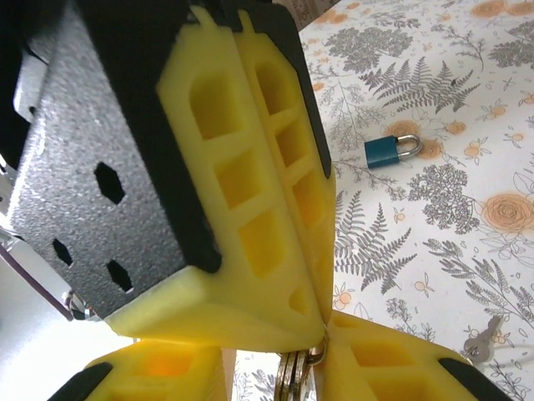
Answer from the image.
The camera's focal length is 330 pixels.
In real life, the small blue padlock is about 62 millimetres long.
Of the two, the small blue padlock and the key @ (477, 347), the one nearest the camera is the key.
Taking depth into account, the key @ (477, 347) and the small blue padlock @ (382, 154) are 206 millimetres apart.
